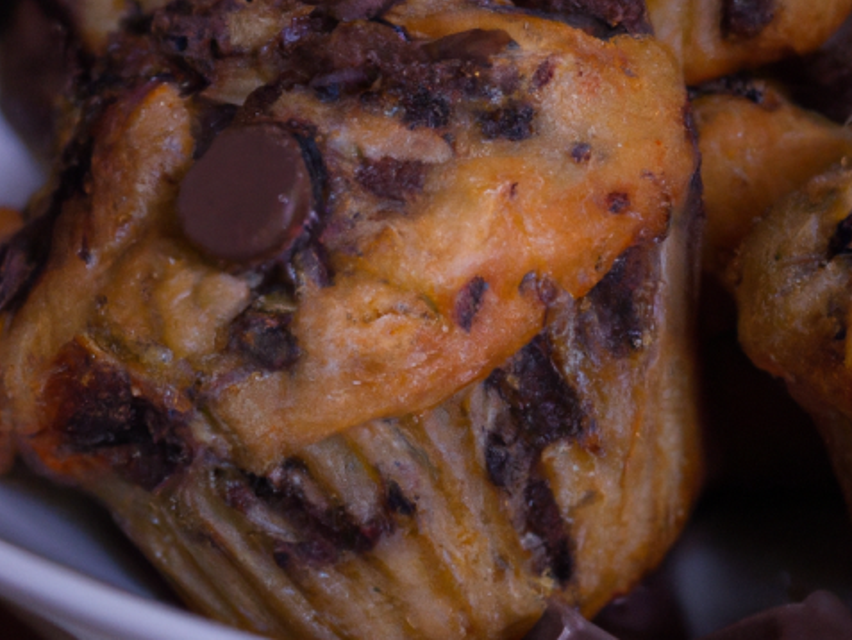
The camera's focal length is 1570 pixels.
1. Find the distance between the large chocolate chip located at (x=247, y=193) and the camera.
114 millimeters
2. Give the depth of the spot at pixel (x=554, y=471) relative to the camera.
127 millimeters
3. Measure the straight-line distance from the large chocolate chip located at (x=247, y=193) to the spot at pixel (x=649, y=488).
45 millimeters
4. please estimate depth for the spot at pixel (x=649, y=488)
133 millimeters
5. If I'm looking through this camera, how far away is the spot at pixel (x=429, y=6)?
126 millimeters
6. Find the depth of the spot at pixel (x=513, y=233).
116 millimeters
